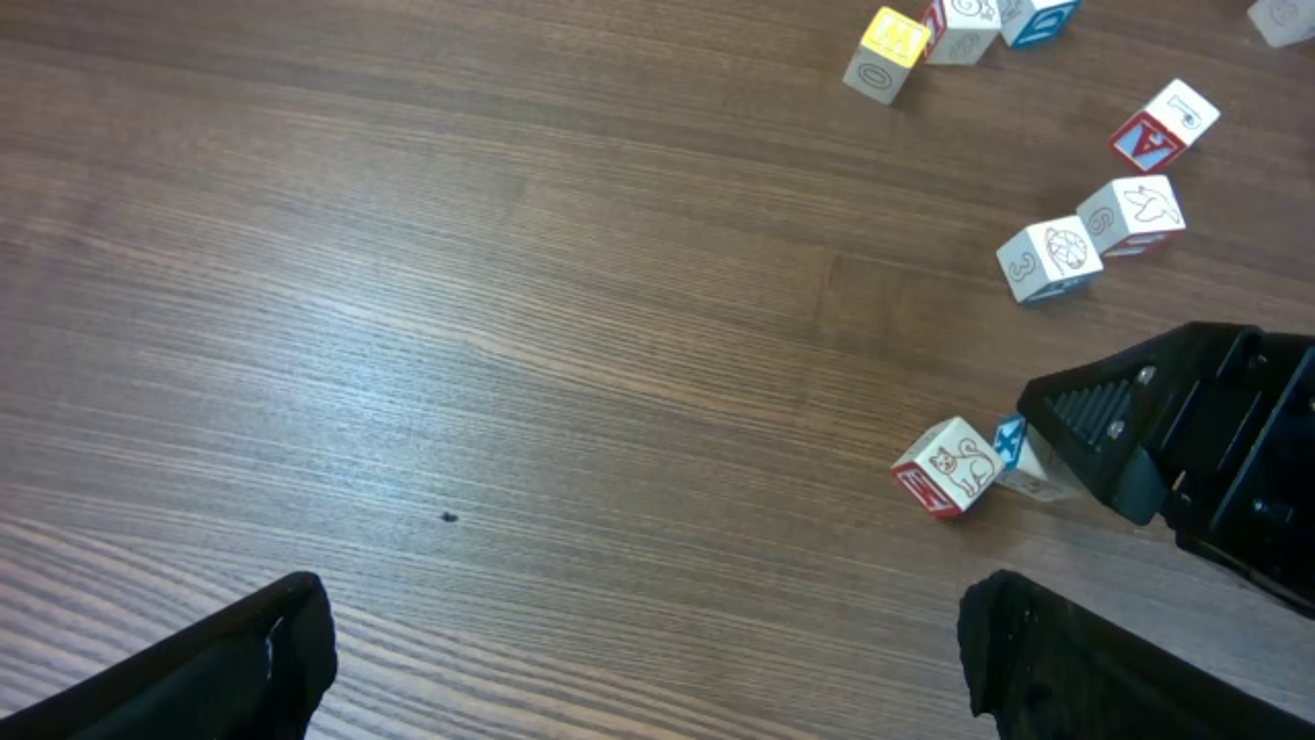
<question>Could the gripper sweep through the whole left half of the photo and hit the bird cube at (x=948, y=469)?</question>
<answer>no</answer>
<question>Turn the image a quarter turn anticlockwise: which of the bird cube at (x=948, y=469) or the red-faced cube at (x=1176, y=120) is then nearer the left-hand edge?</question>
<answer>the red-faced cube</answer>
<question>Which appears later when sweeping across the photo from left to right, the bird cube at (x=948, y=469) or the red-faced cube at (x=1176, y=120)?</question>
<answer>the red-faced cube</answer>
